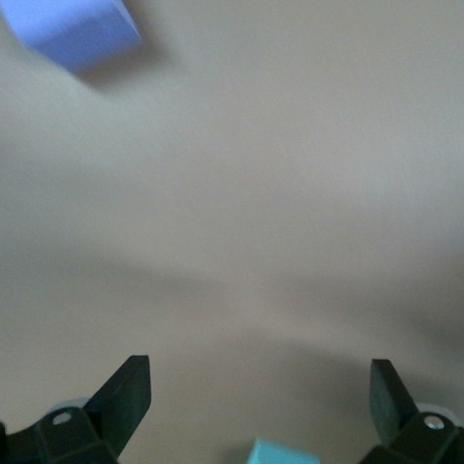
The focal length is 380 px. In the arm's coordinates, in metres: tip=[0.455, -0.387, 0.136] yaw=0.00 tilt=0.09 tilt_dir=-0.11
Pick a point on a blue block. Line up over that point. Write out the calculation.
Blue block: at (78, 34)
Where the gripper would land: (256, 295)
Offset right in the image ≈ -0.108 m
Offset up in the image ≈ 0.184 m
Image right, in the arm's axes = (cos(yaw), sin(yaw)) = (cos(0.00), sin(0.00)) = (1.000, 0.000)
Image up, in the arm's axes = (-sin(yaw), cos(yaw)) = (0.000, 1.000)
Move = offset right × image right + offset up × image up = -0.108 × (1.000, 0.000) + 0.184 × (0.000, 1.000) = (-0.108, 0.184) m
New position = tip + move = (0.455, -0.387) + (-0.108, 0.184) = (0.347, -0.203) m
Length of the move = √((-0.108)² + 0.184²) = 0.213 m
Already lined up (within 0.02 m)? 0.213 ≥ 0.02, so no
